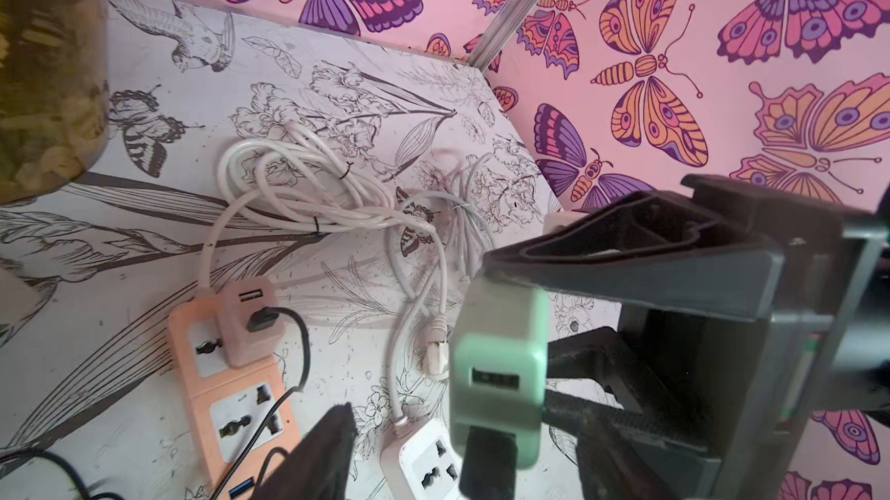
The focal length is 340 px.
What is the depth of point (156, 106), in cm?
29.8
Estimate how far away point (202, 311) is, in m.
0.224
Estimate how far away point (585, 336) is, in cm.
16.7
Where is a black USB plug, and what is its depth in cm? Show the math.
Position in the image: (487, 467)
Edge pixels: (458, 484), (515, 489)
Size in the image = √((515 - 458)² + (489 - 484)²) = 57 px
Physical size ≈ 1.5 cm
Depth = focal length · physical size / size in the image = 340 · 1.5 / 57 = 8.9 cm
